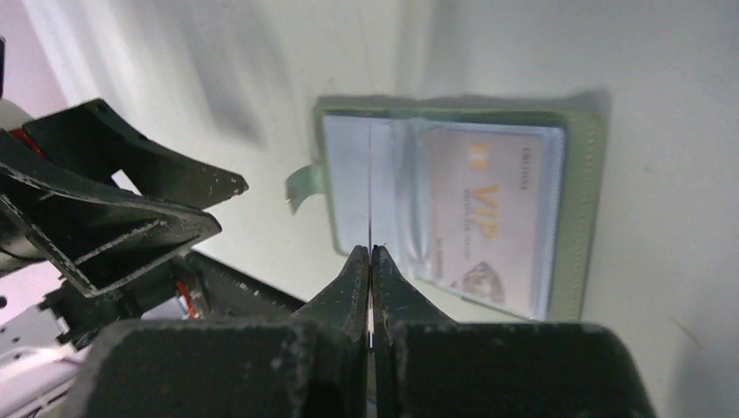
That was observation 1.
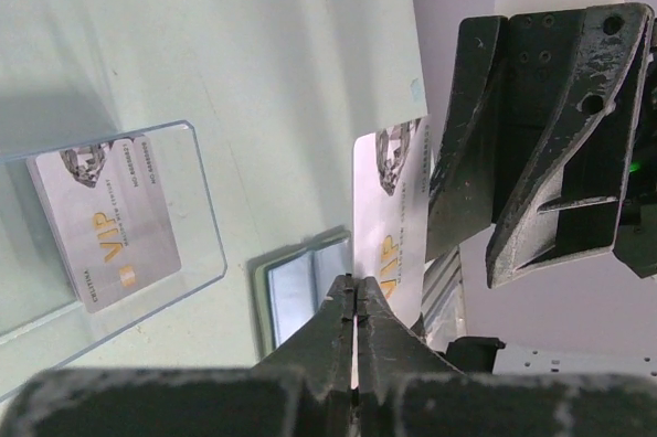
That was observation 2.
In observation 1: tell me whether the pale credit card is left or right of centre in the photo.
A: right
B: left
A
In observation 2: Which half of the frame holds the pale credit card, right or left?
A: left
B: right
A
